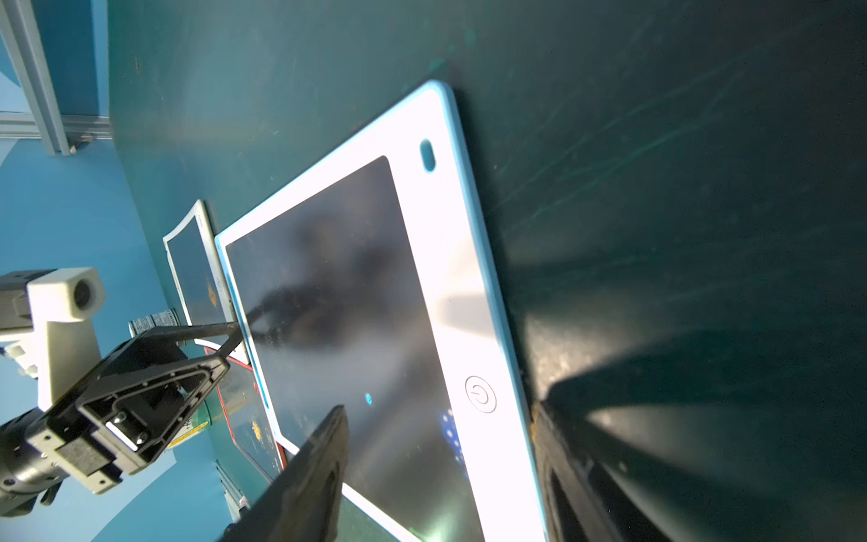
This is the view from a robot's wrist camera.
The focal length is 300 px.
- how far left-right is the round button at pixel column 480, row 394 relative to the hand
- 1.6 centimetres right, approximately.
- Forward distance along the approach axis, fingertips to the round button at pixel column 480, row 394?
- Roughly 1.3 centimetres ahead of the tips.
